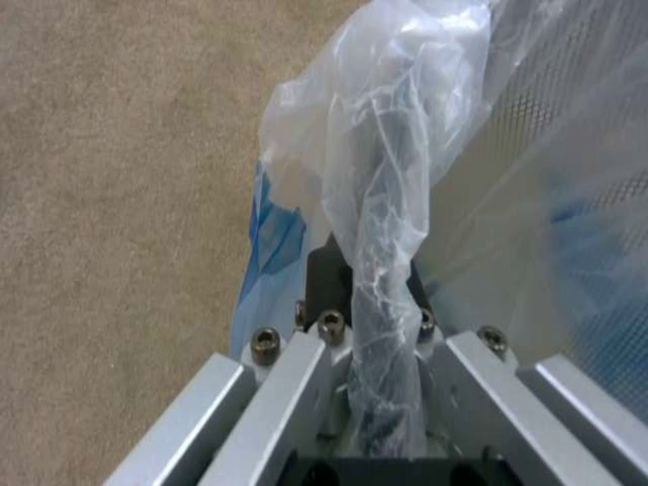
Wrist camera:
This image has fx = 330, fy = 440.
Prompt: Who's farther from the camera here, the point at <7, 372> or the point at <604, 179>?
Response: In this photo, of the point at <7, 372> and the point at <604, 179>, the more distant one is the point at <7, 372>.

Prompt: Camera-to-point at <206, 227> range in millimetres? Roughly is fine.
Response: The distance from the camera to the point at <206, 227> comes out to 354 mm.

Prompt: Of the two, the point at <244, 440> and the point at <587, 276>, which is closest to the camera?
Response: Comparing the point at <244, 440> with the point at <587, 276>, the nearer to the camera is the point at <244, 440>.

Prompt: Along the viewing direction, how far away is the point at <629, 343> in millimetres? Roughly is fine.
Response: The z-distance from the camera to the point at <629, 343> is 170 mm.

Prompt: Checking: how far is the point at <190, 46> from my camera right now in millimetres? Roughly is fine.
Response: The point at <190, 46> is at a depth of 397 mm.

